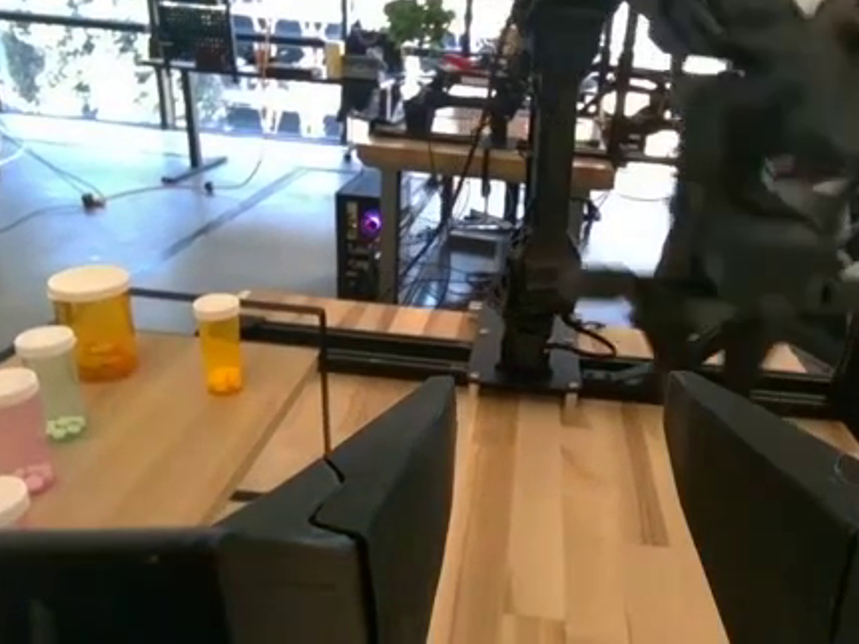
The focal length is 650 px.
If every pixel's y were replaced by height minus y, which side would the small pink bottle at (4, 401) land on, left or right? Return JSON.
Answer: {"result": "left"}
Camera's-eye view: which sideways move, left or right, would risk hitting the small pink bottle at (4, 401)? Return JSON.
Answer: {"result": "left"}
